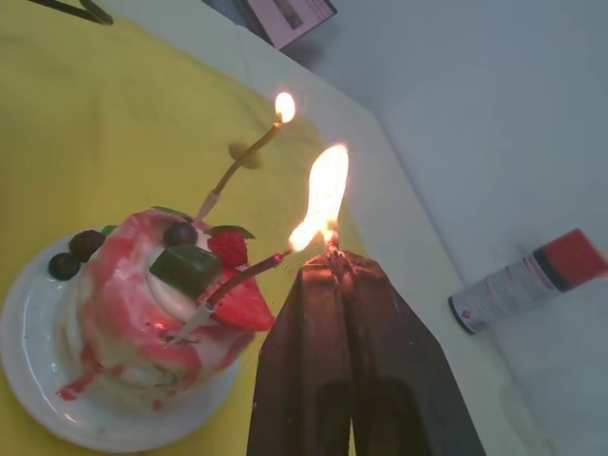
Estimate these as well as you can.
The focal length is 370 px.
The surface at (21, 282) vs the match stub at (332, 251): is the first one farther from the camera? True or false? true
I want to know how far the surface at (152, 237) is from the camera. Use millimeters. about 164 mm
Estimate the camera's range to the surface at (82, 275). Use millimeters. about 163 mm
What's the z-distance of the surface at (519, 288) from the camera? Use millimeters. about 482 mm
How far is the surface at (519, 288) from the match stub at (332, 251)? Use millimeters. about 477 mm
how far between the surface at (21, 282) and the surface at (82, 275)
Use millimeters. about 39 mm
